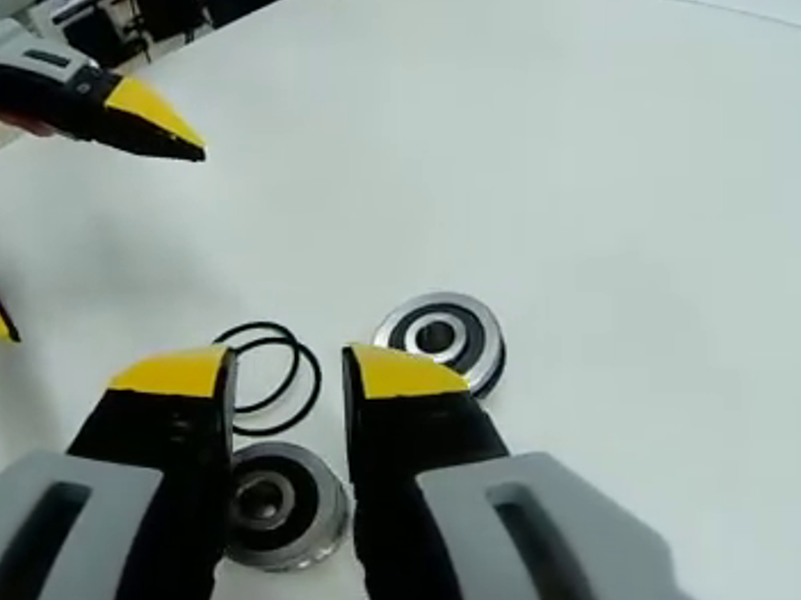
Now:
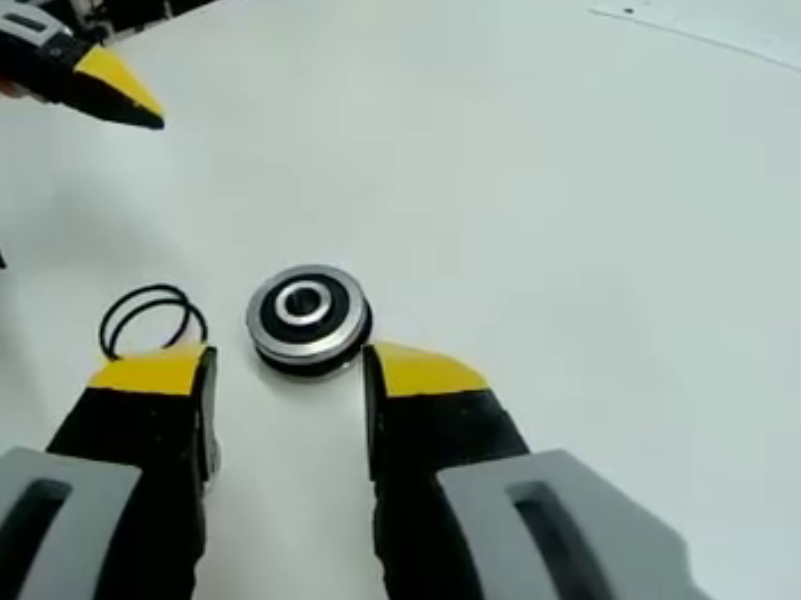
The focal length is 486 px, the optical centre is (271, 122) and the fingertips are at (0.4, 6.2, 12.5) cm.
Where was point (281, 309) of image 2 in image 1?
[412, 345]
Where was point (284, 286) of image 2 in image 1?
[410, 320]
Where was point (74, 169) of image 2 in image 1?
[111, 206]
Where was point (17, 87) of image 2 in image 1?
[44, 126]
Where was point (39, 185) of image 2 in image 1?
[75, 226]
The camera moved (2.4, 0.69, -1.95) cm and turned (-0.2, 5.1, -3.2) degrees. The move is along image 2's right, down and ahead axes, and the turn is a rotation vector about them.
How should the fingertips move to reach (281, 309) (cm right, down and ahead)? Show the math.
Match in image 1: (412, 345)
Lens distortion: too large to triangulate
Estimated depth: about 15.8 cm
Right of the camera: about 0.4 cm
Down from the camera: about 6.4 cm
From the fingertips = (right, down, depth) - fingertips = (0.4, 6.4, 15.8) - (0.4, 6.2, 12.5) = (0.0, 0.2, 3.3) cm
Between the fingers? no
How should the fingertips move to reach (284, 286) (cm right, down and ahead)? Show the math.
Match in image 1: (410, 320)
Lens distortion: too large to triangulate
Estimated depth: about 17.0 cm
Right of the camera: about 0.5 cm
Down from the camera: about 6.0 cm
From the fingertips = (right, down, depth) - fingertips = (0.5, 6.0, 17.0) - (0.4, 6.2, 12.5) = (0.1, -0.2, 4.5) cm
Between the fingers? no
